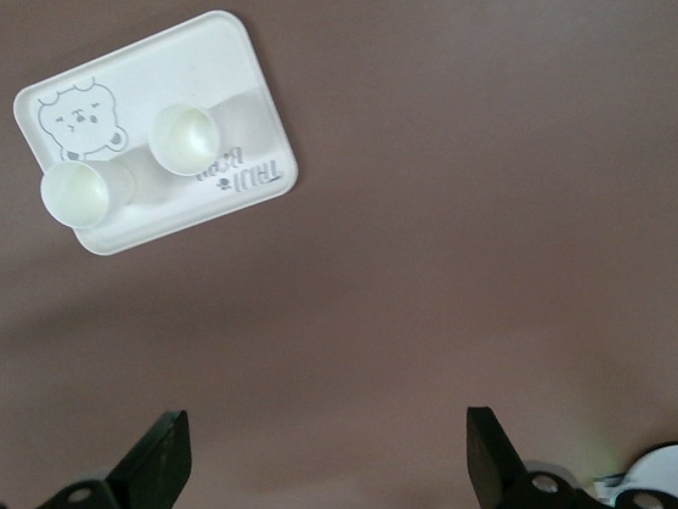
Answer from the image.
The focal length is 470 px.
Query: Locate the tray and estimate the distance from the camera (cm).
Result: (254, 99), 56.0 cm
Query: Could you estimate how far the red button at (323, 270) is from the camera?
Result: Not found.
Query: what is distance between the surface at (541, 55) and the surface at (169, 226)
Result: 49.8 cm.
